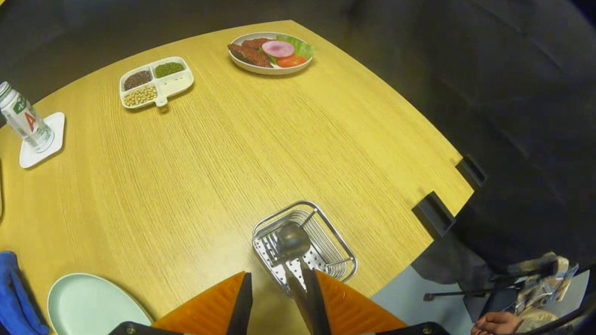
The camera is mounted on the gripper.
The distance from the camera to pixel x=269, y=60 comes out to 50.8 centimetres.
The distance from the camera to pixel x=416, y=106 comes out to 77.1 centimetres.
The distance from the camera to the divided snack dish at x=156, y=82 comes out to 43.5 centimetres.
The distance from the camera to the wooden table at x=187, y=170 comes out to 34.4 centimetres.
